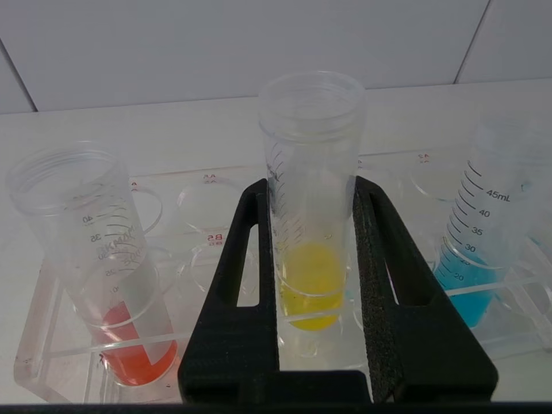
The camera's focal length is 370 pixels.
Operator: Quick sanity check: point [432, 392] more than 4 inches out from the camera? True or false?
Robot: False
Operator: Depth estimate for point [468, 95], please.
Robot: Approximately 14.1 inches
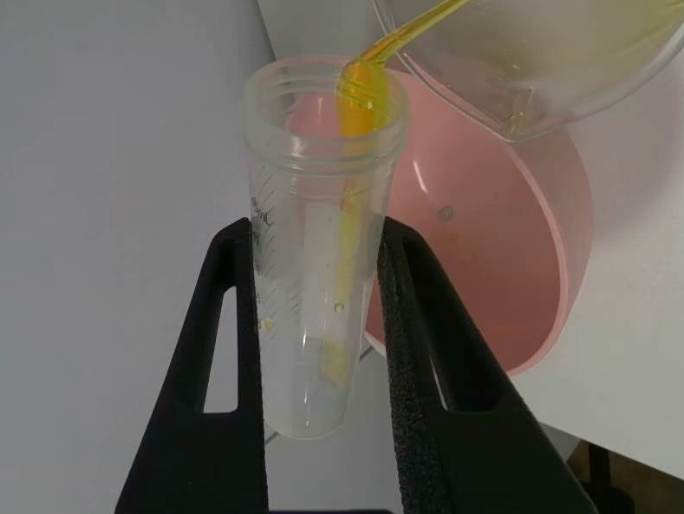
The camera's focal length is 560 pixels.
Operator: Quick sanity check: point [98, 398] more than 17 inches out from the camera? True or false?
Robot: False
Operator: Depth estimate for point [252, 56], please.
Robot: Approximately 13.3 inches
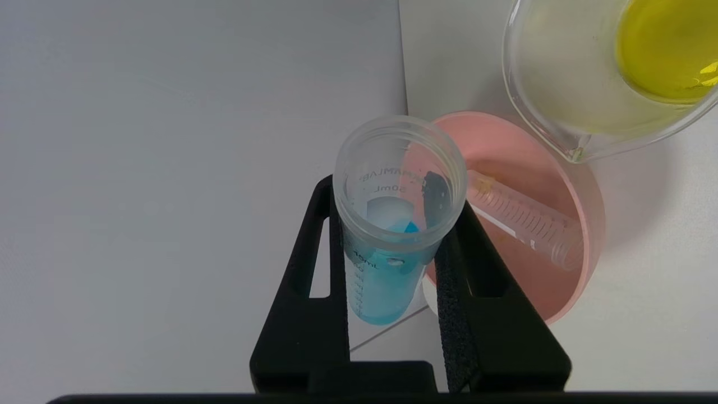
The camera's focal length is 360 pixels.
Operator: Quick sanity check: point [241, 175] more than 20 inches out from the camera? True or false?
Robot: False
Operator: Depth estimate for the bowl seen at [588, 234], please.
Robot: Approximately 7.1 inches
